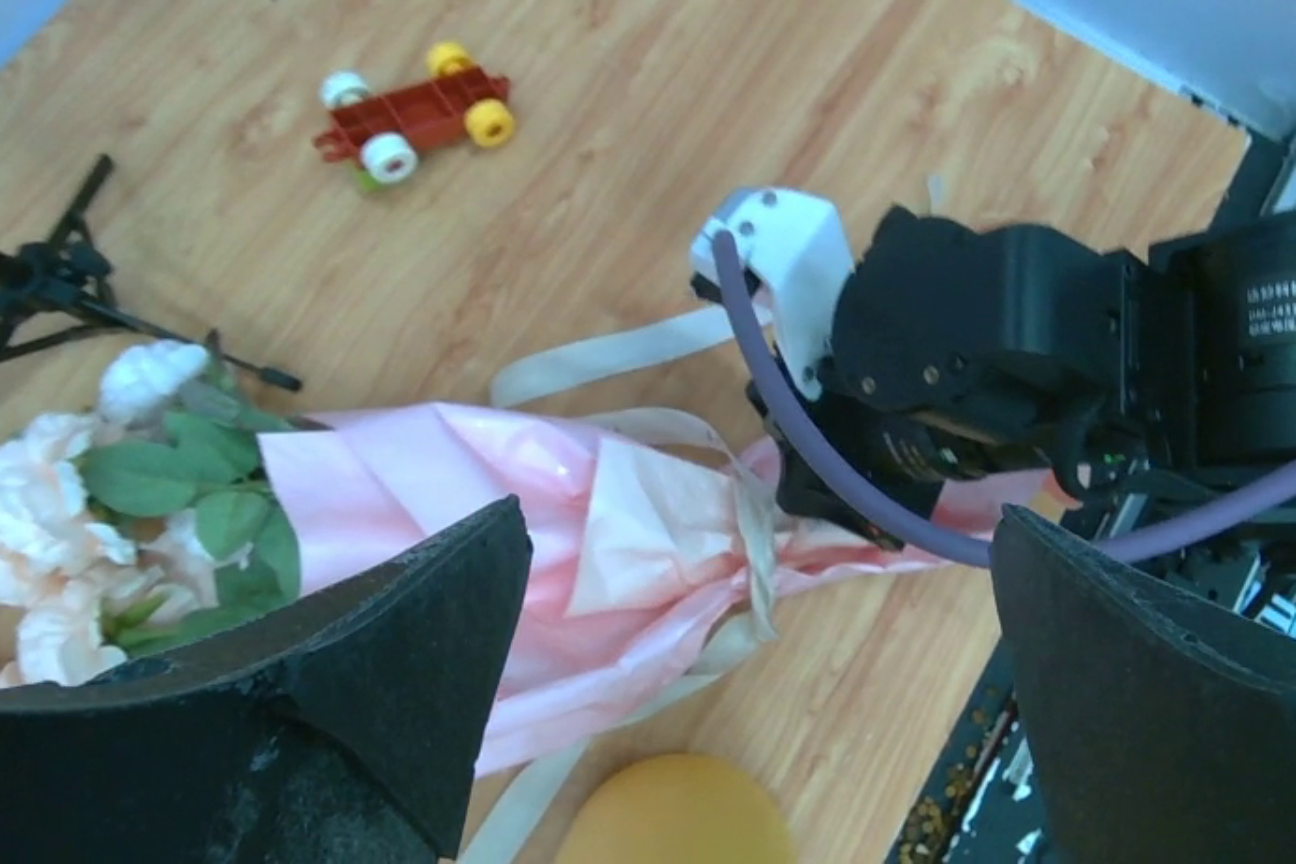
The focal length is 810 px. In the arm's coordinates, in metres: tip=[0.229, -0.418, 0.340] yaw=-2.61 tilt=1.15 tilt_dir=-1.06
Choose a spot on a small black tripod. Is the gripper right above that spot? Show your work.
Small black tripod: pixel (55, 275)
Where the gripper would land: (734, 592)
Offset right in the image: about -0.346 m
Offset up in the image: about 0.149 m
Image right, in the arm's axes = (cos(yaw), sin(yaw)) = (cos(-2.61), sin(-2.61)) = (-0.862, -0.507)
Image up, in the arm's axes = (-sin(yaw), cos(yaw)) = (0.507, -0.862)
Move = offset right * image right + offset up * image up = -0.346 * (-0.862, -0.507) + 0.149 * (0.507, -0.862) = (0.374, 0.047) m
Goal = tip + move = (0.229, -0.418) + (0.374, 0.047) = (0.603, -0.371) m
Length of the move = sqrt(0.374^2 + 0.047^2) = 0.377 m
Lined up (within 0.02 m)? 0.377 >= 0.02, so no
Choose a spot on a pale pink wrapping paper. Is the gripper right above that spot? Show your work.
Pale pink wrapping paper: pixel (638, 556)
Where the gripper would land: (734, 592)
Offset right in the image: about -0.046 m
Offset up in the image: about 0.015 m
Image right, in the arm's axes = (cos(yaw), sin(yaw)) = (cos(-2.61), sin(-2.61)) = (-0.862, -0.507)
Image up, in the arm's axes = (-sin(yaw), cos(yaw)) = (0.507, -0.862)
Move = offset right * image right + offset up * image up = -0.046 * (-0.862, -0.507) + 0.015 * (0.507, -0.862) = (0.047, 0.010) m
Goal = tip + move = (0.229, -0.418) + (0.047, 0.010) = (0.276, -0.408) m
Length of the move = sqrt(0.047^2 + 0.010^2) = 0.048 m
Lined up (within 0.02 m)? 0.048 >= 0.02, so no
